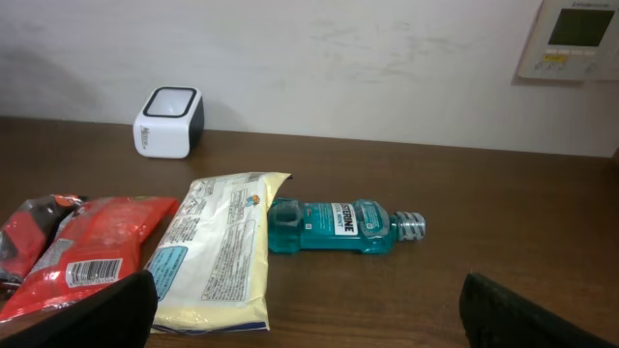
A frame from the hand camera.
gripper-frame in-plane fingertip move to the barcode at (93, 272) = left: 18.3 centimeters, down: 11.6 centimeters
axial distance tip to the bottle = 20.8 centimeters
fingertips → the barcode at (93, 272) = 25.5 centimeters
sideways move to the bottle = right: 3.9 centimeters
